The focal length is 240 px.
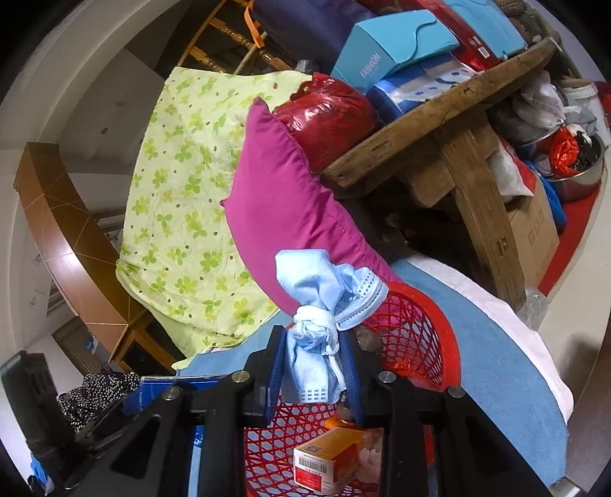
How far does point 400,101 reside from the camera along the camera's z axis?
30.6 centimetres

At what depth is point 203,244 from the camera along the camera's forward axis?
1086mm

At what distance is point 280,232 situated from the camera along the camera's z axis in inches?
12.09

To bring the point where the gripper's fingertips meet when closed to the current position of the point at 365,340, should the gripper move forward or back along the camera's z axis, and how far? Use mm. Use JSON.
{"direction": "forward", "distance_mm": 115}

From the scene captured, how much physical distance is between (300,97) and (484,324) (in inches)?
17.95

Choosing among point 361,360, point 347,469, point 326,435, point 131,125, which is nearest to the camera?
point 361,360

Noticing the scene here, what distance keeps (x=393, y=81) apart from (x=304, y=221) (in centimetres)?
32.2

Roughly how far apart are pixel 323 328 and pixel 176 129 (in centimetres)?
135.3

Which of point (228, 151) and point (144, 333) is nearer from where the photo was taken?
point (228, 151)

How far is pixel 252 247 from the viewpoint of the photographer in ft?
1.316

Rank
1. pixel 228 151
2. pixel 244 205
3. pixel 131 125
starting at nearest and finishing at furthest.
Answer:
pixel 244 205 → pixel 228 151 → pixel 131 125

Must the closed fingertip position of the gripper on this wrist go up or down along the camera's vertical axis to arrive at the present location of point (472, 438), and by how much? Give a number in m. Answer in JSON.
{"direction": "down", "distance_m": 0.017}

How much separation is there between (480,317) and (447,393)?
10.04 inches

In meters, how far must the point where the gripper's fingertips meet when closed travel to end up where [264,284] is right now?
0.360

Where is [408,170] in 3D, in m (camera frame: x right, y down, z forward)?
(0.160, -0.160, 0.331)

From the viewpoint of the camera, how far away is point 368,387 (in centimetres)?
7.2

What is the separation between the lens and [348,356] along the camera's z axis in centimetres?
9.1

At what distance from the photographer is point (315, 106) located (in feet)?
1.013

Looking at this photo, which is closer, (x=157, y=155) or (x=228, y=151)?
(x=228, y=151)

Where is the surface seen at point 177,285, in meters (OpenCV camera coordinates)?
(-0.697, 0.085, 1.106)

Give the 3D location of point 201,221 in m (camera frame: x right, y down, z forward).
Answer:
(-0.533, -0.241, 1.062)

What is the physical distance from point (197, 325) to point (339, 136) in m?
1.035

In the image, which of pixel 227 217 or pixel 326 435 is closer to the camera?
pixel 326 435

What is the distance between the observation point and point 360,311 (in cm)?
11.0

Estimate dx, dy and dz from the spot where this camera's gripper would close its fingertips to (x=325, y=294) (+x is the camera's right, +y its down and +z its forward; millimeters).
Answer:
(7, -25, -16)

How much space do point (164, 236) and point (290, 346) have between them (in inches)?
49.28

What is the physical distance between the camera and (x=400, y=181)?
1.127 ft
